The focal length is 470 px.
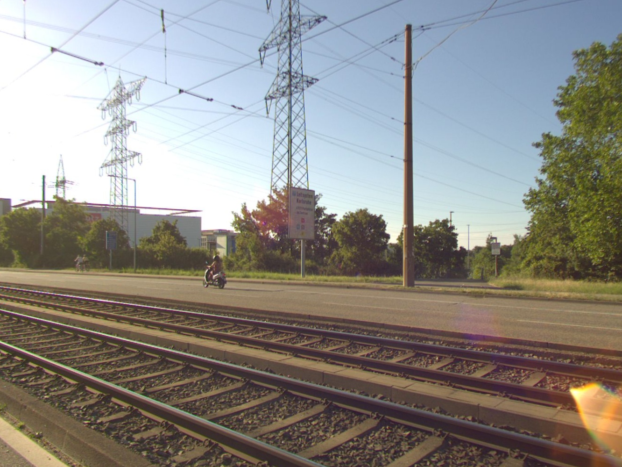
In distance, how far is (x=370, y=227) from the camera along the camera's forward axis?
35911mm

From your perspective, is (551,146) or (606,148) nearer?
(606,148)

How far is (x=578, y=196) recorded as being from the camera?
103 feet

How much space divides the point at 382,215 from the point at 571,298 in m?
21.2

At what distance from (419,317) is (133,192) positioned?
1456 inches

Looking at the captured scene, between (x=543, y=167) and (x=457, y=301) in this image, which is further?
(x=543, y=167)

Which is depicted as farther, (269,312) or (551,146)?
(551,146)

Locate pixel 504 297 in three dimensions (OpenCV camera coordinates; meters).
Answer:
(7.31, 2.36, 17.53)

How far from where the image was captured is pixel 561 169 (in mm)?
32476

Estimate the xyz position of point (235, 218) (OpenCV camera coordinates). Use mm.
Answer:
(-7530, -1447, 46300)

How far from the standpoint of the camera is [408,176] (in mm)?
21364

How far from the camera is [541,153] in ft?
119

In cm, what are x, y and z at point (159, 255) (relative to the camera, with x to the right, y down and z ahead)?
(-1459, 213, 4474)

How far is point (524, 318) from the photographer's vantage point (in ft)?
36.8

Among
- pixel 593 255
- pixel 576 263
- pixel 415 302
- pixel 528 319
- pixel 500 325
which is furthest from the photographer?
pixel 576 263

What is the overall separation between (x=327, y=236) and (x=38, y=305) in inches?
1231

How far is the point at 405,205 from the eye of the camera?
21.4 meters

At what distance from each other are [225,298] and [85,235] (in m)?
51.2

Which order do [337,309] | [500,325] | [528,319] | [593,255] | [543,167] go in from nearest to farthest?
[500,325]
[528,319]
[337,309]
[593,255]
[543,167]

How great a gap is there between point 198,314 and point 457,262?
47425 millimetres

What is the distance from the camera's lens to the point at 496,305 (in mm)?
14592

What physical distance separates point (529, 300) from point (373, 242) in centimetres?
1976

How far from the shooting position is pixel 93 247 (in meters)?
49.2
